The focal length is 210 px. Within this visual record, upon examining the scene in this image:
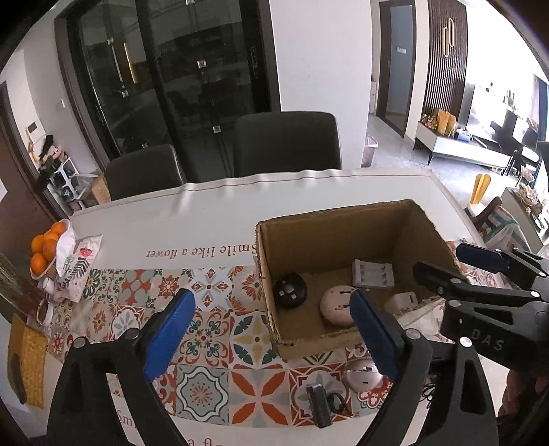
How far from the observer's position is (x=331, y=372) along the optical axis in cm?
26.0

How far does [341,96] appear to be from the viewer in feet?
3.60

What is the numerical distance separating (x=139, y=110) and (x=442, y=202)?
1.88m

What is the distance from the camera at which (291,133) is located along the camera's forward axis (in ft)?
2.22

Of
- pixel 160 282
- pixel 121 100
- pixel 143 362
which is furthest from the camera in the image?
pixel 121 100

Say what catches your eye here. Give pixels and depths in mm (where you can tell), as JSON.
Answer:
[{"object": "white battery holder", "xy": [373, 273], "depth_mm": 330}, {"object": "yellow woven mat", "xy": [25, 360]}, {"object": "dark rectangular gadget", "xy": [318, 404], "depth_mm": 210}, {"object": "small white block", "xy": [401, 302], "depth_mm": 257}, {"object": "open cardboard box", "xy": [274, 308]}, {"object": "silver mouse", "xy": [361, 375], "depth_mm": 226}]

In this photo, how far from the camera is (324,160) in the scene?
70.8 centimetres

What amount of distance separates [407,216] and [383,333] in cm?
27.1

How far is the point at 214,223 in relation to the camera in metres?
0.49

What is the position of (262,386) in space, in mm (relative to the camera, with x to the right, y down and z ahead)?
(-14, 230, 257)

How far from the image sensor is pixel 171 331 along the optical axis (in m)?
0.08

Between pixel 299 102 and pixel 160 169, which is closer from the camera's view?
pixel 160 169

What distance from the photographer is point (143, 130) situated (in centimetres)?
133.1

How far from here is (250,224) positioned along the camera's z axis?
18.59 inches

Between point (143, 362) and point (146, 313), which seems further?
point (146, 313)

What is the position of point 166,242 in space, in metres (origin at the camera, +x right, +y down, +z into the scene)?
(-0.254, 0.022, 0.462)

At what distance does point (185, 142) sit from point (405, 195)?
150.1cm

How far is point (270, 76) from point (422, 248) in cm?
123.1
